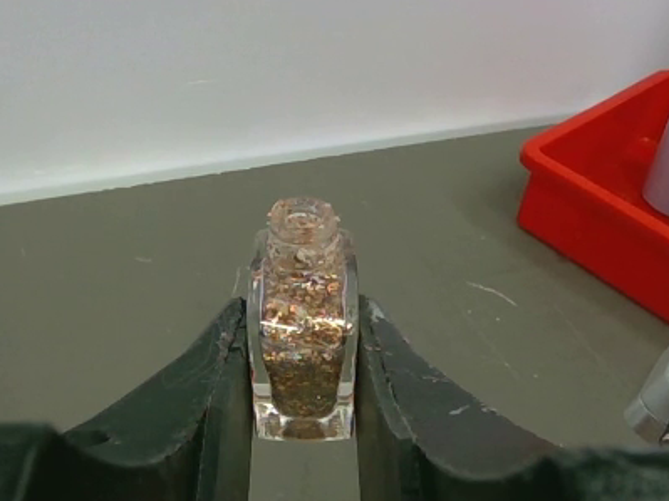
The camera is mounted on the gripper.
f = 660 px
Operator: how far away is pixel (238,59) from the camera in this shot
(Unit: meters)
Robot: approx. 0.559 m
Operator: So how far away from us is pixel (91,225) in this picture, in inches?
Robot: approx. 19.9 in
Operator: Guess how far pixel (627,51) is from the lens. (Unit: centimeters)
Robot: approx. 77.8 cm
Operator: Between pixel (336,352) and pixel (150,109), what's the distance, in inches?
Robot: approx. 18.9 in
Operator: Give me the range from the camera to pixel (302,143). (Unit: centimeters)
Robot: approx. 64.8 cm
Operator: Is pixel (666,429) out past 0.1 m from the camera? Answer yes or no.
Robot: yes
